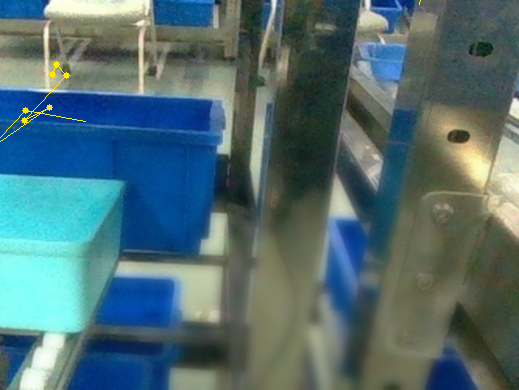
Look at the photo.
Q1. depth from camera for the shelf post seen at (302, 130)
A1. 33.2 cm

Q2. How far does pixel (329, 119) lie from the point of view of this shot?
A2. 33.0 cm

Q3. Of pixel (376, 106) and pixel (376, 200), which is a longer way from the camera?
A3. pixel (376, 106)

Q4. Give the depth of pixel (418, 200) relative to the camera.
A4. 37.7 cm

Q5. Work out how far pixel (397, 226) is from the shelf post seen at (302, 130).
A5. 9.7 cm

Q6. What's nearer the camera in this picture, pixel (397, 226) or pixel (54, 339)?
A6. pixel (397, 226)

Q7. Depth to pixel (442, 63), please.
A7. 33.7 cm

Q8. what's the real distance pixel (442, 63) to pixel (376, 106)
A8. 40.1 cm

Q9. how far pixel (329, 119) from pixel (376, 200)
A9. 10.6 cm

